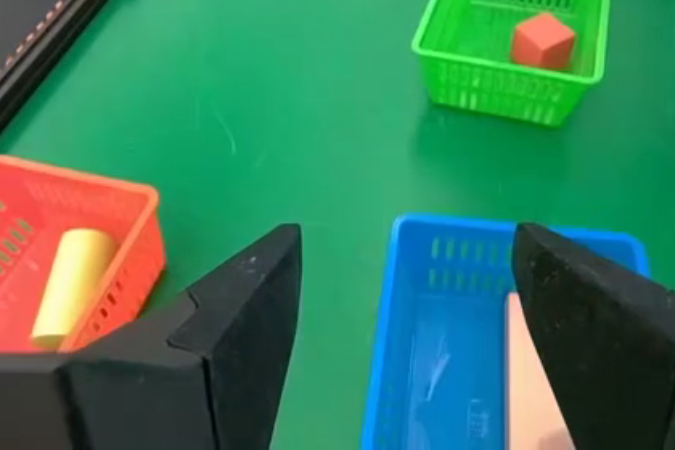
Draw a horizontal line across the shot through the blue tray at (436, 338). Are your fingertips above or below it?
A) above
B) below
A) above
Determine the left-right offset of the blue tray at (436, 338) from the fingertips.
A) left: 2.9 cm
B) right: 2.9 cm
B) right: 2.9 cm
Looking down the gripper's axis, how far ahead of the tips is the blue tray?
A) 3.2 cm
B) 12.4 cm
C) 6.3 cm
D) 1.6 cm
B) 12.4 cm
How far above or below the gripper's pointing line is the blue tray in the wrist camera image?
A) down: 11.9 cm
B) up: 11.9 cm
A) down: 11.9 cm
